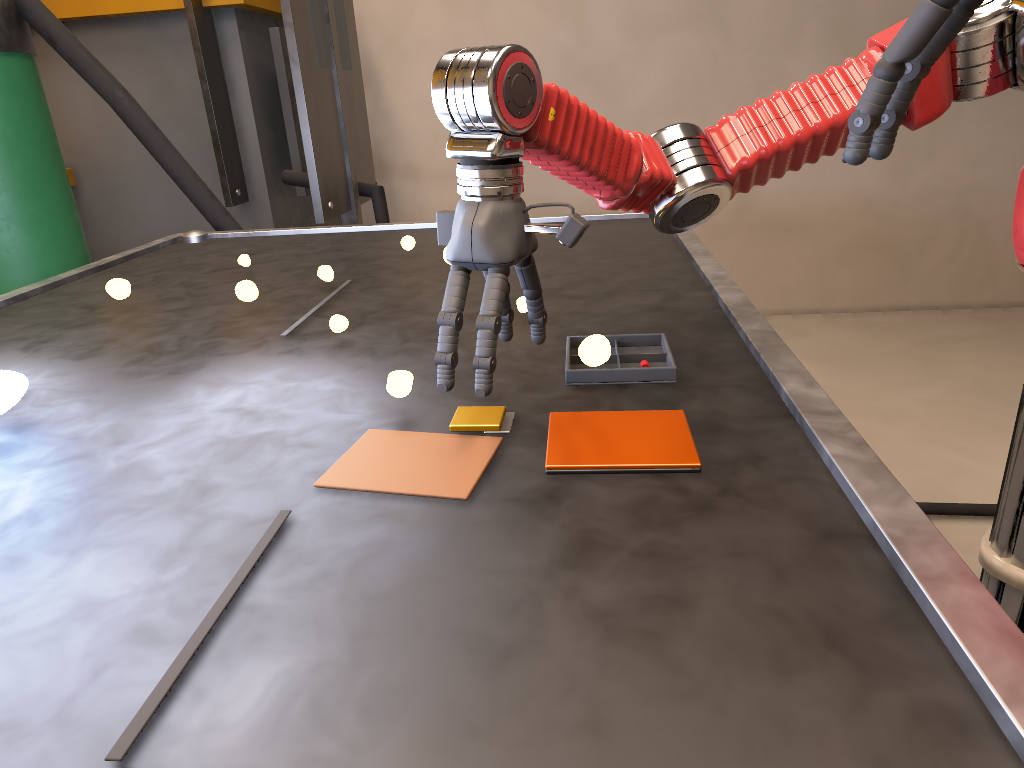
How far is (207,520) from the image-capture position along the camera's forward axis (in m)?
0.620

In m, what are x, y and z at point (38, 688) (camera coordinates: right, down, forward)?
(-0.295, 0.189, 0.447)

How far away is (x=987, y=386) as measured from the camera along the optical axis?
9.349 feet

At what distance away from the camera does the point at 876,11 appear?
3306mm

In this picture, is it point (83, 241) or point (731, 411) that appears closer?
point (731, 411)

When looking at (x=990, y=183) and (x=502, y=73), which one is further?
(x=990, y=183)

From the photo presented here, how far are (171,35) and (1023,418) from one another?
298.3cm

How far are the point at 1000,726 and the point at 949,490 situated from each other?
2088mm

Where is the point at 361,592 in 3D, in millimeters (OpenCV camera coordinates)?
(-108, 150, 516)

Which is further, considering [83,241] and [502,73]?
[83,241]

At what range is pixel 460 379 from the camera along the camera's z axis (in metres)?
0.895

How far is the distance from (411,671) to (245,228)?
2854mm

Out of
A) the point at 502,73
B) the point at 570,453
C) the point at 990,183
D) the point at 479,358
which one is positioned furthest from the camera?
the point at 990,183

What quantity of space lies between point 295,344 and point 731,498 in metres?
0.707

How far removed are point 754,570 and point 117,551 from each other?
19.64 inches

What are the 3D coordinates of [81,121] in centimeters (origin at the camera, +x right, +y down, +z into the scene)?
(-171.5, -104.6, 286.2)

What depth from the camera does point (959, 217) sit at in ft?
11.845

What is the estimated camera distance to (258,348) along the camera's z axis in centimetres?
106.3

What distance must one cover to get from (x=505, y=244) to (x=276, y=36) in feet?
8.544

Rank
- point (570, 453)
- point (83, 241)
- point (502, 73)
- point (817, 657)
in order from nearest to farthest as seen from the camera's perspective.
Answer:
point (817, 657), point (502, 73), point (570, 453), point (83, 241)

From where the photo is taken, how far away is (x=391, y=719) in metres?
0.408

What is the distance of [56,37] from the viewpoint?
2.034 meters

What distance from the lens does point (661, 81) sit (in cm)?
349.3
